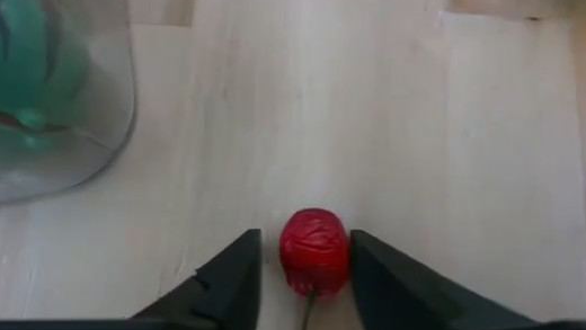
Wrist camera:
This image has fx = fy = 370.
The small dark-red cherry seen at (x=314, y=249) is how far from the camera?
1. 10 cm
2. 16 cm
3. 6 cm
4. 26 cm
1. 10 cm
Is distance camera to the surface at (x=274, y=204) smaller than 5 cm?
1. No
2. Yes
1. No
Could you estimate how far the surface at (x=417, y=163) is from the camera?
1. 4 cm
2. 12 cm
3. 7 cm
2. 12 cm
